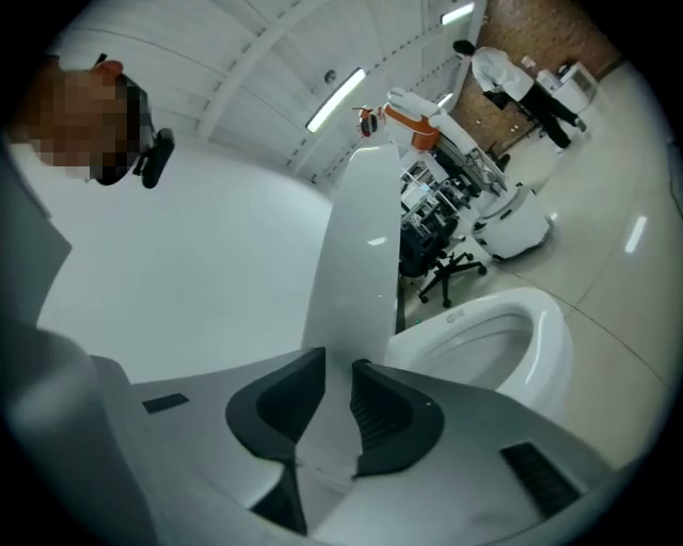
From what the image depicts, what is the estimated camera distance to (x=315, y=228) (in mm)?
1507

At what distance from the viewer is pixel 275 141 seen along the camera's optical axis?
6.425 feet

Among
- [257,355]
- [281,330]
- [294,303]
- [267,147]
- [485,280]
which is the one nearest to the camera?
[257,355]

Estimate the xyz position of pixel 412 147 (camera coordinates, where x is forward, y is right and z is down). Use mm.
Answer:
(972, 567, -917)

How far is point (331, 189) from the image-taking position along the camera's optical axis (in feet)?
11.157

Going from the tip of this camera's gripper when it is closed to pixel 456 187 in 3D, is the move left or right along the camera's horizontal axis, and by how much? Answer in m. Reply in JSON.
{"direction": "right", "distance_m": 0.952}

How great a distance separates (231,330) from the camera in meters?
0.435

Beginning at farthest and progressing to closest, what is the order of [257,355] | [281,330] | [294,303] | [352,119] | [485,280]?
[352,119] > [485,280] > [294,303] > [281,330] > [257,355]

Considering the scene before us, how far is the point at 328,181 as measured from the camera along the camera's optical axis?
3465 millimetres

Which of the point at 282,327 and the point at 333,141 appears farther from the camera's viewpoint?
the point at 333,141

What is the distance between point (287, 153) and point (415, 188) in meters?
2.126

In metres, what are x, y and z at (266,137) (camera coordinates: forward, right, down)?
(1.786, -0.995, -1.881)

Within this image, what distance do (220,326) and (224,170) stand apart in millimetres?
1348

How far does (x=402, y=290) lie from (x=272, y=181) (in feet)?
6.814

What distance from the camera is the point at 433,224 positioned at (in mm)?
1016

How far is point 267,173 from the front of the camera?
67.63 inches

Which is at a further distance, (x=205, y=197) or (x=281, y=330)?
(x=205, y=197)

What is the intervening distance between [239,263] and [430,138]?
134.7 cm

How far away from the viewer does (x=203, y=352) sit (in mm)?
336

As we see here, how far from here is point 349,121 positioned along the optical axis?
8.284 feet

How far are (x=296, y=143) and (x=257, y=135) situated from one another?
761mm

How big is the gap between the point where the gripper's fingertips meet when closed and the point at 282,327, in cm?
53.9

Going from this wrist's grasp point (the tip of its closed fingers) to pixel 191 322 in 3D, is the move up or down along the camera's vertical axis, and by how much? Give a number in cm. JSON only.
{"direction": "down", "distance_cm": 10.0}

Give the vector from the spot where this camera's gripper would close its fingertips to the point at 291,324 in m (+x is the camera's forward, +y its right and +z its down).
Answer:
(0.512, -0.174, 0.169)

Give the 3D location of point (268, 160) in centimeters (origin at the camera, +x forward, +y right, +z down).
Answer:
(217.3, -109.1, -175.0)

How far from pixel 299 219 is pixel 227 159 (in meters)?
1.004

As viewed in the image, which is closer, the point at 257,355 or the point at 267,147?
the point at 257,355
